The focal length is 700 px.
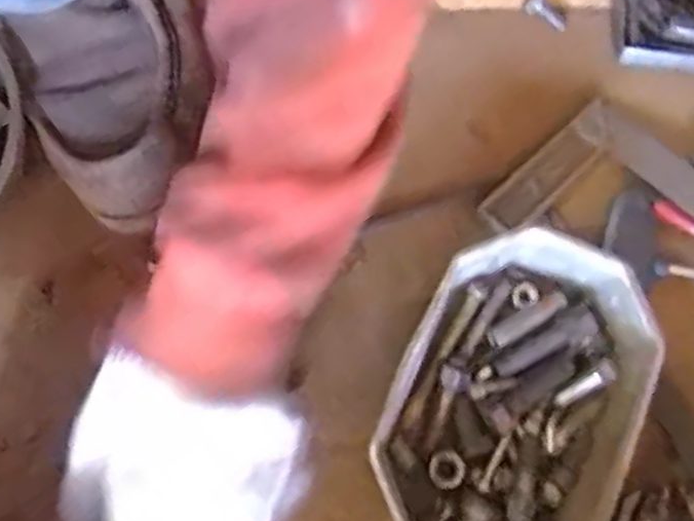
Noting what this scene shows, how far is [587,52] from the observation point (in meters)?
0.476

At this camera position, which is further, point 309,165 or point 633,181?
point 633,181

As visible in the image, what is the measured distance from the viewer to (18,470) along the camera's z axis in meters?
0.427

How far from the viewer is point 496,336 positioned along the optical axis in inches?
16.49

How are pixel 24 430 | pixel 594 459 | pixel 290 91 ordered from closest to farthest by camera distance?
pixel 290 91 < pixel 594 459 < pixel 24 430

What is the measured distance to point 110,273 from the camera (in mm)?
448

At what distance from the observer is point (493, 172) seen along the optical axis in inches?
18.27

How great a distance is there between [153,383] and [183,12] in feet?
0.803

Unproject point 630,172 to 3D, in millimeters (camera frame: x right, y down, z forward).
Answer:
(184, -57, 445)

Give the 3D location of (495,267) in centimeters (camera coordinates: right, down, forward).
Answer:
(9.2, 0.4, 42.8)

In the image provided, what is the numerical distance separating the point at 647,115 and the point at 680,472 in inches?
8.98

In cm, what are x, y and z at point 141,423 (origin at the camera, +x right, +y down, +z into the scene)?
(-8.9, 7.1, 31.5)

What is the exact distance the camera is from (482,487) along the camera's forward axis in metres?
0.394

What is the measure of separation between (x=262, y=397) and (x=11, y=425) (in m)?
0.200

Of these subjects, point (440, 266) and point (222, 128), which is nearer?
point (222, 128)

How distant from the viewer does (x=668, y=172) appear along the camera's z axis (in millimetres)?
443

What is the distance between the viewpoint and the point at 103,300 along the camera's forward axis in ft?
1.464

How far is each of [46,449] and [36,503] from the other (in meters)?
0.030

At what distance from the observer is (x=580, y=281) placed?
1.364 feet

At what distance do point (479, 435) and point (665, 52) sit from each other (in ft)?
0.916

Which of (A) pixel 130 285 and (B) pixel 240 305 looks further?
(A) pixel 130 285

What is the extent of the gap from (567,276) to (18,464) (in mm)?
344

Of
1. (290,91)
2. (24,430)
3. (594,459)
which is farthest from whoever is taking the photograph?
(24,430)
